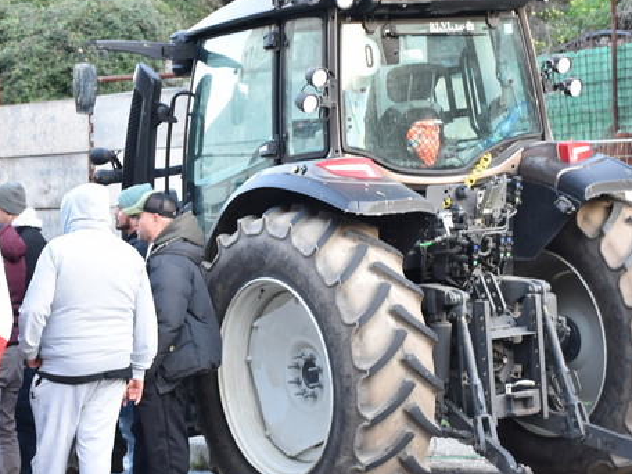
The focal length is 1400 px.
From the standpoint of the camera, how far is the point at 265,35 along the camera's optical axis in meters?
7.75

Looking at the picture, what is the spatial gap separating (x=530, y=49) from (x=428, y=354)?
2043 mm

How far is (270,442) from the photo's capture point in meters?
7.50

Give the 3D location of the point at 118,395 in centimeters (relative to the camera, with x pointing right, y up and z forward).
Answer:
(-100, -81, 706)

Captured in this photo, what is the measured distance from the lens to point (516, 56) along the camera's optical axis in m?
7.80

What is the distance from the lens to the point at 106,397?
7.00 m

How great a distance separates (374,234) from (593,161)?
1436 millimetres

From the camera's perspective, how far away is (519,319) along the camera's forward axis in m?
7.23

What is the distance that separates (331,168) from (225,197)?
141 centimetres

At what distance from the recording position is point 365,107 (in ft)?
24.1

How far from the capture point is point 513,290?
7309 millimetres

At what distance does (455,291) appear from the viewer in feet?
23.3

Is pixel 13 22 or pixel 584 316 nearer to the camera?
pixel 584 316

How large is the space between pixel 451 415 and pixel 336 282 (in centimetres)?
97

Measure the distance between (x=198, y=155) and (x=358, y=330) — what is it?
221 cm

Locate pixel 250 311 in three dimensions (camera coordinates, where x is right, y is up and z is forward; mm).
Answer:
(-357, -402, 7557)

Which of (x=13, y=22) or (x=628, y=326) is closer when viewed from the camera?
(x=628, y=326)

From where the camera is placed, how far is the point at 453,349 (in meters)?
7.18

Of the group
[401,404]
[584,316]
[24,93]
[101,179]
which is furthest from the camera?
[24,93]

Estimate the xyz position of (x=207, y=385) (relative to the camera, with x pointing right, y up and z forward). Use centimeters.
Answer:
(-60, -82, 767)

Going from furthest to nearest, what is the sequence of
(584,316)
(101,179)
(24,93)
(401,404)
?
(24,93) → (101,179) → (584,316) → (401,404)

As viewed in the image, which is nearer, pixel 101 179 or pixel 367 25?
pixel 367 25

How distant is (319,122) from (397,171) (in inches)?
19.1
